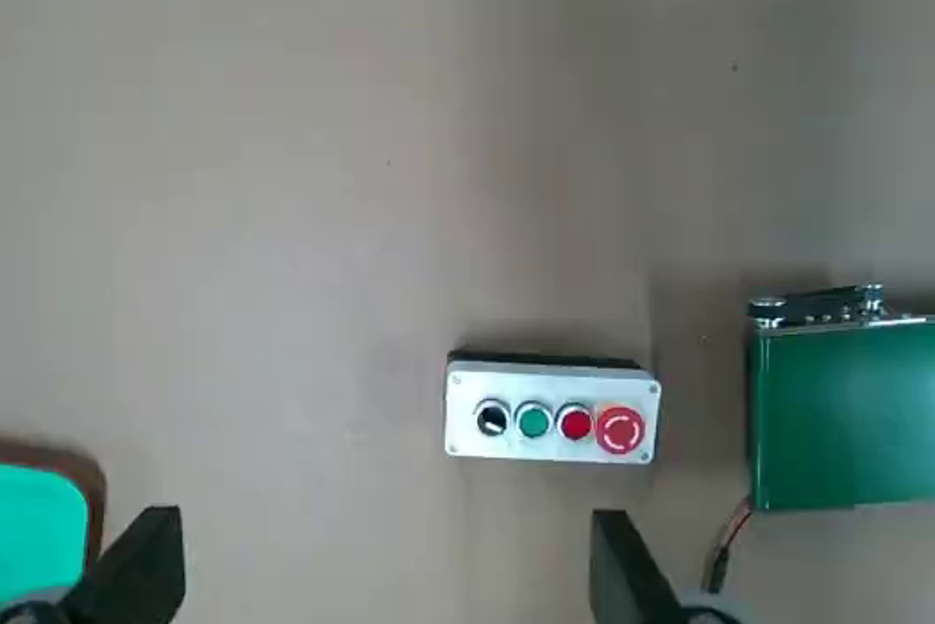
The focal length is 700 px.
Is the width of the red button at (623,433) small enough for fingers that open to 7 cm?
yes
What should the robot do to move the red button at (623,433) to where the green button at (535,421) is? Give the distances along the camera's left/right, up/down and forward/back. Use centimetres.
left by 6.7, up by 0.8, forward by 0.9
